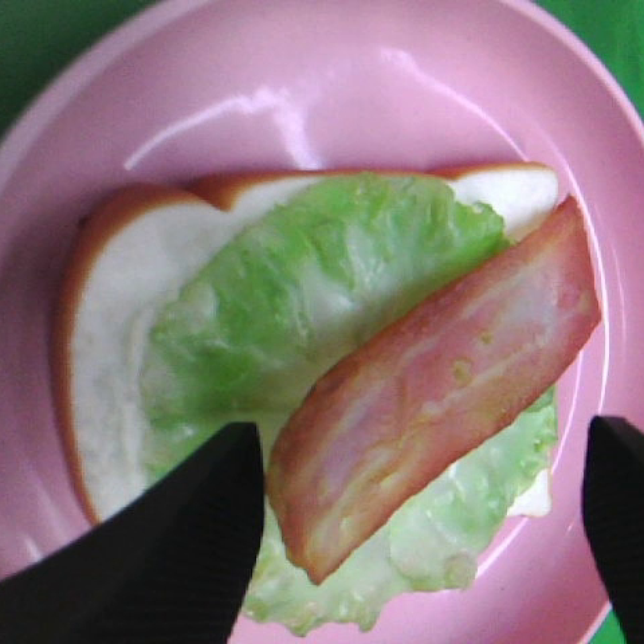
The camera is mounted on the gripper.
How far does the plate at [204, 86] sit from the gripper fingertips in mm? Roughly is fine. 93 mm
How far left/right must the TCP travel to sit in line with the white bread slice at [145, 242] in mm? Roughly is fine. Left: 56 mm
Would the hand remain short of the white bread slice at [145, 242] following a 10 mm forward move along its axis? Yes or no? Yes
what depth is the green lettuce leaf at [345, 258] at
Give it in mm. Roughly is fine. 151 mm
